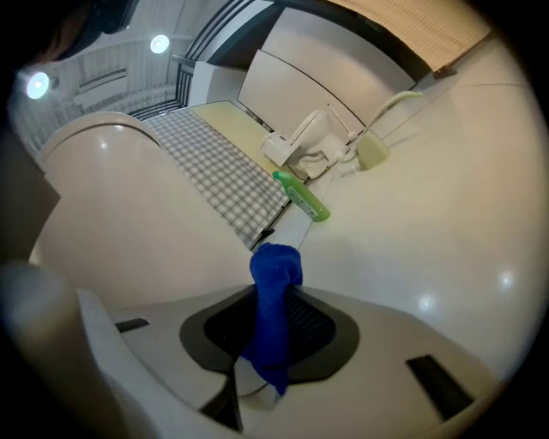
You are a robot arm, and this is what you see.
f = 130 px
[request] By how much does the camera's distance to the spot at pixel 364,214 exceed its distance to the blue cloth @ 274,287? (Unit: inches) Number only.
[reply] 6.7
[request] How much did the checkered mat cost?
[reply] The photo doesn't show what the mat cost, so I can't tell.
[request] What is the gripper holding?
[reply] A blue cloth is held in the gripper.
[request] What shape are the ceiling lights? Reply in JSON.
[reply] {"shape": "round"}
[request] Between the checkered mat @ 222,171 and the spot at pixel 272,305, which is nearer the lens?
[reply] spot at pixel 272,305
